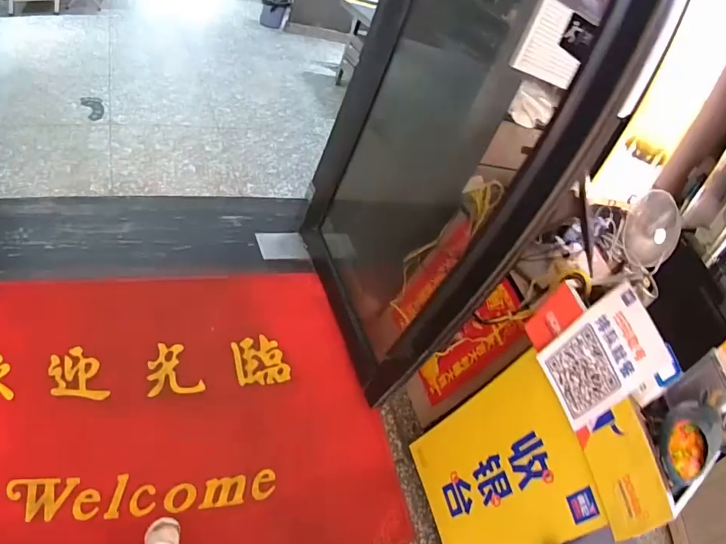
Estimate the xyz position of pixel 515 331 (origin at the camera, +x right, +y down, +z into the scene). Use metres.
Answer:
(0.514, 0.190, 1.494)

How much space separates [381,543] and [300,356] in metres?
0.79

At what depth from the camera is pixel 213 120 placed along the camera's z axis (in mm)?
2707

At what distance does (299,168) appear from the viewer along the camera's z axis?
2.65m

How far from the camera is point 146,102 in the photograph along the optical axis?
2581 mm

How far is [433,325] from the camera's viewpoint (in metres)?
1.44

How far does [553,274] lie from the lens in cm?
148.5

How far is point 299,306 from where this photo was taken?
6.485 feet

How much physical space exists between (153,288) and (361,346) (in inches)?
34.03

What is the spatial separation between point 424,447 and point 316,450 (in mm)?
392

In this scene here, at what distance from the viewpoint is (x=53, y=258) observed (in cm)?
155.9

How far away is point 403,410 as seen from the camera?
1.89 meters

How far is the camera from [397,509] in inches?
62.49

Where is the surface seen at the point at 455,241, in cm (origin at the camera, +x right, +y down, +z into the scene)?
(33.0, -10.2, 162.9)

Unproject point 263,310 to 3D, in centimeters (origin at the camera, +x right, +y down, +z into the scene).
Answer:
(-40.6, 16.0, 189.7)
